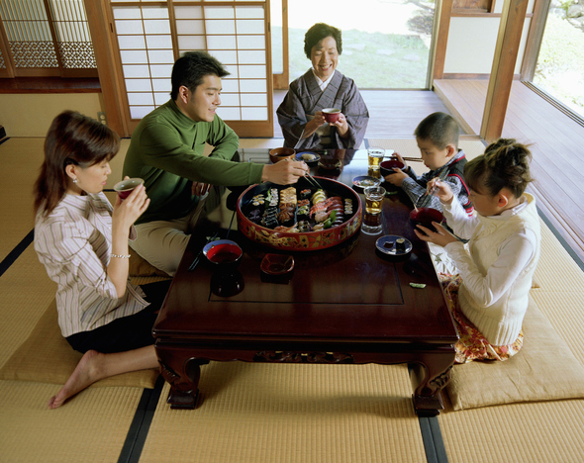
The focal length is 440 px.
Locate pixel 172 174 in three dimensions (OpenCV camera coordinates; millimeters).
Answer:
(-711, -340, 2652)

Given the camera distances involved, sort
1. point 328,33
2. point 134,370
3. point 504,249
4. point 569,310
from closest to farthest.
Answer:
1. point 504,249
2. point 134,370
3. point 569,310
4. point 328,33

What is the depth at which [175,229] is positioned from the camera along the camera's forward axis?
104 inches

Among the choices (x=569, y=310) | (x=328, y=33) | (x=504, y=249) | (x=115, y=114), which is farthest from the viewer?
(x=115, y=114)

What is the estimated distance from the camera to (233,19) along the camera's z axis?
4.72 metres

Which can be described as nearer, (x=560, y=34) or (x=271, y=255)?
(x=271, y=255)

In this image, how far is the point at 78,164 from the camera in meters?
1.77

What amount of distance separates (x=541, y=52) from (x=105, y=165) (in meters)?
7.32

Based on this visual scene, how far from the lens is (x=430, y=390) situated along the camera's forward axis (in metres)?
1.84

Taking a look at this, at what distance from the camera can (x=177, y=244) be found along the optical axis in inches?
99.5

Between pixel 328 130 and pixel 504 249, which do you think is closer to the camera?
pixel 504 249

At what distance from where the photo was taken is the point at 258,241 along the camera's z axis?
1.98 metres

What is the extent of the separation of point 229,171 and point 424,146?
1023mm

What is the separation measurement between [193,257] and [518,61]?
7142 millimetres

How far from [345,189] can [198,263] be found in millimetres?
869

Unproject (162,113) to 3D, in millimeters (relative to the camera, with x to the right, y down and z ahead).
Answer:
(-735, -673, 2521)

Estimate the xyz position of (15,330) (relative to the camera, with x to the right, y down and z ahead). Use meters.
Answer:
(-1.50, 0.54, 2.44)

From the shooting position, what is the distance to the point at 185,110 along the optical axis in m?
2.61

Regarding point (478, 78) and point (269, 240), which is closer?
point (269, 240)

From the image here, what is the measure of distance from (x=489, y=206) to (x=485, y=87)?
18.6 feet

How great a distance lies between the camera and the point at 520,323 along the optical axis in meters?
1.95

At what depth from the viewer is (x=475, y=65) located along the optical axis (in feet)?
22.9

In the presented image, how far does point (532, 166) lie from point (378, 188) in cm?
303
